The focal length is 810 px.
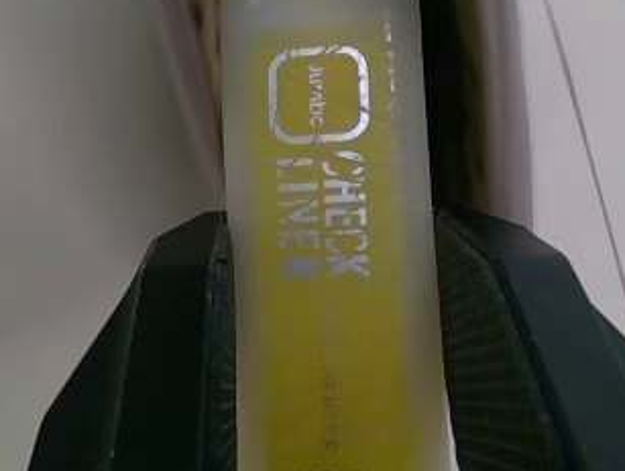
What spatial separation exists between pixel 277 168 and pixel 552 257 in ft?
0.10

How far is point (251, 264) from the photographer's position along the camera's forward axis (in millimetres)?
93

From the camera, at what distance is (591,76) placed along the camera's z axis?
273mm

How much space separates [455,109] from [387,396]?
39 mm

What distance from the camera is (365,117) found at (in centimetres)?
9.2

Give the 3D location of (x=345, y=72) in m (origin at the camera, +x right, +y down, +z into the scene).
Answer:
(0.004, -0.019, 0.093)

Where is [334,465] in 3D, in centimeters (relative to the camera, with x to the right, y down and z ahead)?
(0.2, 2.6, 9.2)

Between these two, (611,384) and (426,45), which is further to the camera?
(426,45)

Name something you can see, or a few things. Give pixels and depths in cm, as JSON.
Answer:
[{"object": "yellow highlighter", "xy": [322, 102], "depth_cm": 9.3}]

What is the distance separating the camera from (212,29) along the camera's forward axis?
103 millimetres

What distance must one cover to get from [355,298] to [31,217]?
6.1cm

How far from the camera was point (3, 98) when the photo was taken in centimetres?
12.5

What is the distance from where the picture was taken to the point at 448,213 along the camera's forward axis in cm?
9.7

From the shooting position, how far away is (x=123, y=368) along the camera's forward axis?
6.8cm

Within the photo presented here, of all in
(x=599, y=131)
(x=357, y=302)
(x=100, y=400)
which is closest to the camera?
(x=100, y=400)

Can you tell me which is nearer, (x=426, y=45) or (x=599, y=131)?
(x=426, y=45)

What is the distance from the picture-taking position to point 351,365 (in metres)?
0.09
